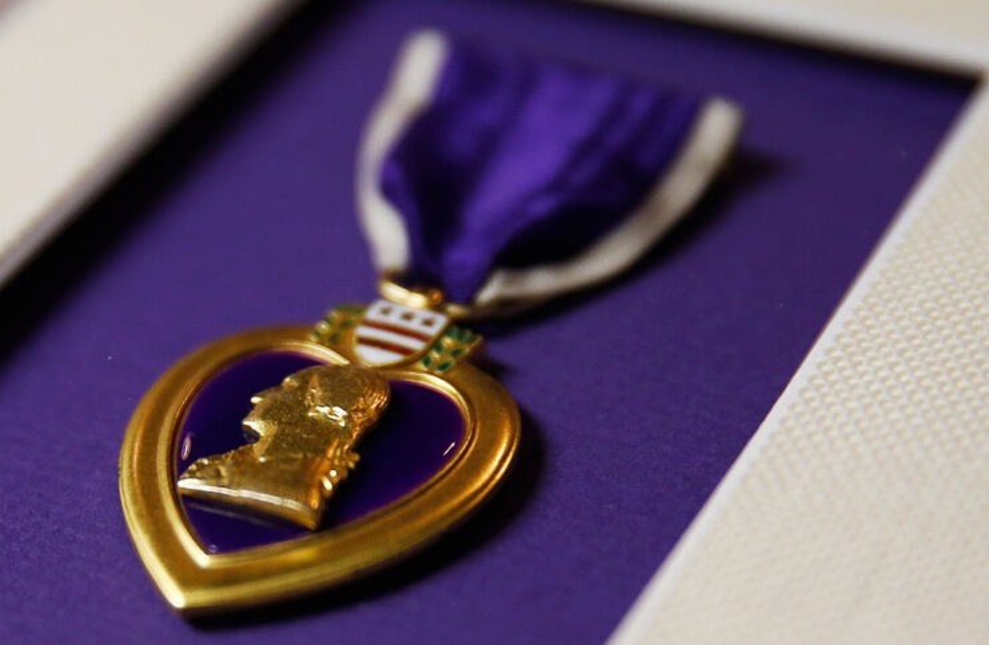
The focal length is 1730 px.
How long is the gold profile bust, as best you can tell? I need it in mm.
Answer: 18 millimeters
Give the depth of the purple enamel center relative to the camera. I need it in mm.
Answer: 141 millimeters
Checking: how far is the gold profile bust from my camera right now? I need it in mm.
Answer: 142 millimeters
